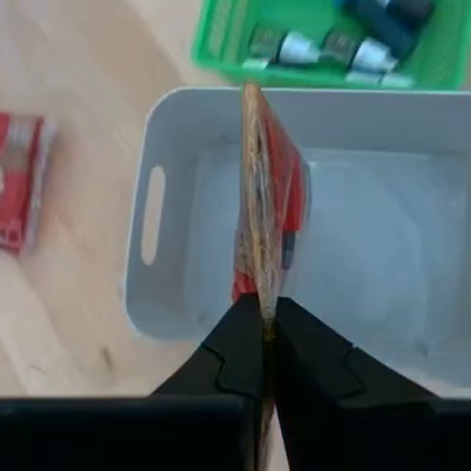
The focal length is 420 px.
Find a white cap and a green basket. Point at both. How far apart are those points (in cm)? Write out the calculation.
White cap: at (373, 59), depth ≈ 26.7 cm
Green basket: at (435, 64), depth ≈ 25.6 cm
Offset across the image ≈ 3.5 cm
Depth offset = 26.7 - 25.6 = 1.1 cm
Total distance = √(offset across the image² + depth offset²) = √(3.5² + 1.1²) = 3.7 cm
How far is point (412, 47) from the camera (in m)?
0.264
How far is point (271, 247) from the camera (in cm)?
9.8
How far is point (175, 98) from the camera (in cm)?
24.1
